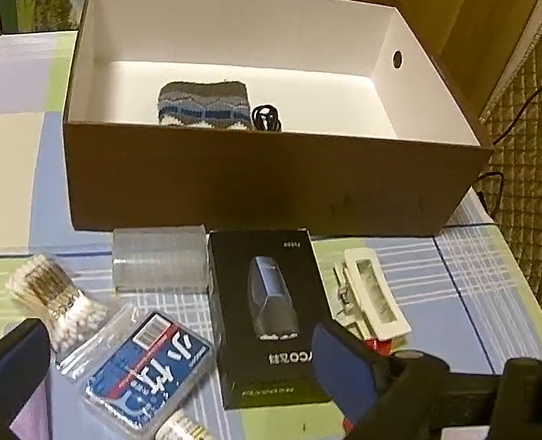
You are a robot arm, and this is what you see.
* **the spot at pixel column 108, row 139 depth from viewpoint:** 345 mm.
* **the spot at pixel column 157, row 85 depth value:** 556 mm.
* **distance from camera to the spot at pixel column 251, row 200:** 418 mm.
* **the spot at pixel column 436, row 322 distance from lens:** 444 mm.
